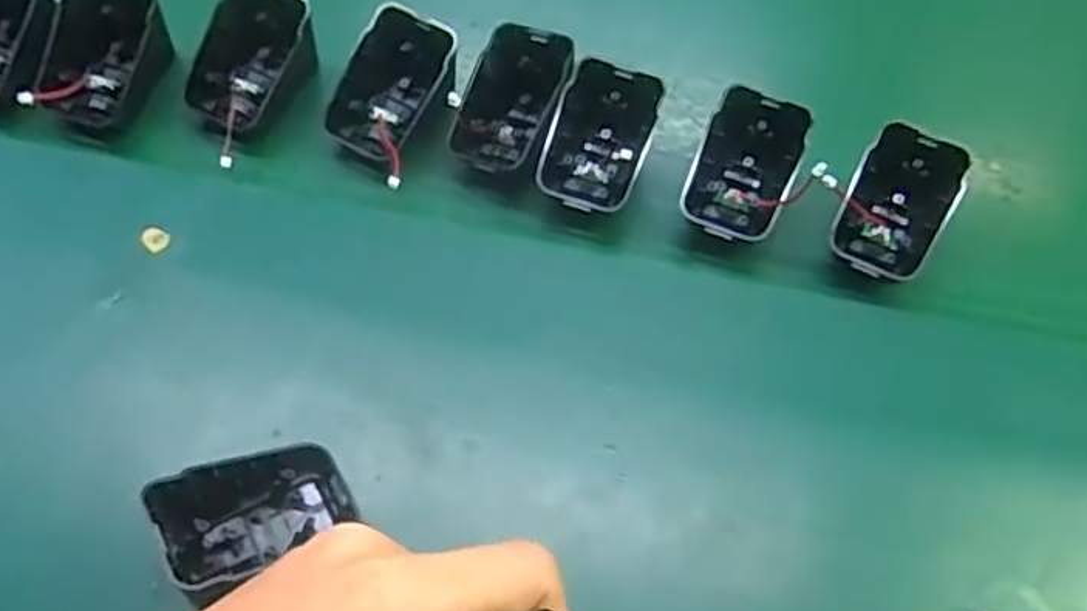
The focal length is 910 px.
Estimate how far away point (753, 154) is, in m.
0.41
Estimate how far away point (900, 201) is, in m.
0.40
